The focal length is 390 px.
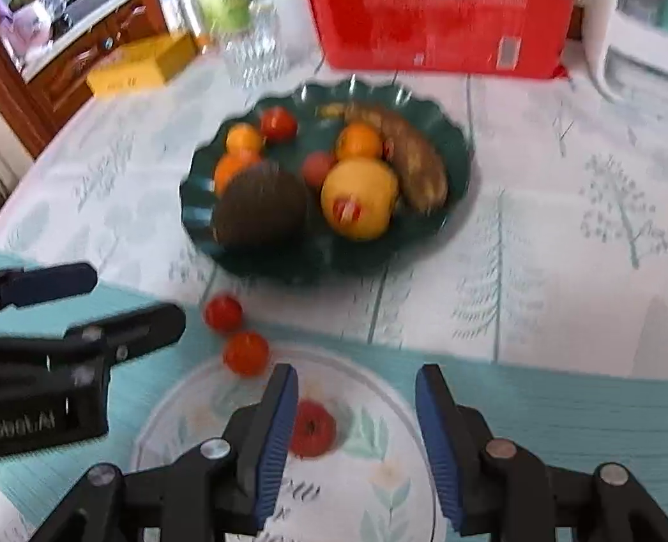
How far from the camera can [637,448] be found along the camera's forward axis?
17.0 centimetres

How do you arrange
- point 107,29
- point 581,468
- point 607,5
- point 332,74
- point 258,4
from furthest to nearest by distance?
point 107,29
point 258,4
point 332,74
point 607,5
point 581,468

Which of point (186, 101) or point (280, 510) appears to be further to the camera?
point (186, 101)

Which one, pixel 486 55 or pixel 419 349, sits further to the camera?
pixel 486 55

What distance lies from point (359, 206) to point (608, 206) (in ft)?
0.710

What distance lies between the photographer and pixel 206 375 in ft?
0.823

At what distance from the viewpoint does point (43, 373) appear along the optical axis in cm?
8.5

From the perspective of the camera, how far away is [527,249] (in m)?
0.261

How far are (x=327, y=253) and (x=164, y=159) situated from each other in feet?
0.803

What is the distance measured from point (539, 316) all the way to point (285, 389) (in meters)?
0.197

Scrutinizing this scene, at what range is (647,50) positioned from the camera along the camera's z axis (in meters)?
0.255

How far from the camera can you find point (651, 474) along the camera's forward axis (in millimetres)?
158

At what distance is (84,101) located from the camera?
1.209 metres

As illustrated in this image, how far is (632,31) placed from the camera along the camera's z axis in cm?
25.2

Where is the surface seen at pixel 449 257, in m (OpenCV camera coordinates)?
(0.082, -0.010, 0.269)

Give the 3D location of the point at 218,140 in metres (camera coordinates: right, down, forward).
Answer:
(-0.113, -0.126, 0.353)

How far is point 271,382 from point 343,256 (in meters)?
0.170

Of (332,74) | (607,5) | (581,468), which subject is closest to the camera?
(581,468)

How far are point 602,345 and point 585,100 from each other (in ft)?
0.988

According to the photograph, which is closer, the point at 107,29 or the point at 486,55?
the point at 486,55

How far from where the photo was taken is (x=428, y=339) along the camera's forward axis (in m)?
0.239

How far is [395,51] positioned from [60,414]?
1.434 feet

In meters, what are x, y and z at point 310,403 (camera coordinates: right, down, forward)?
(-0.014, 0.073, 0.206)
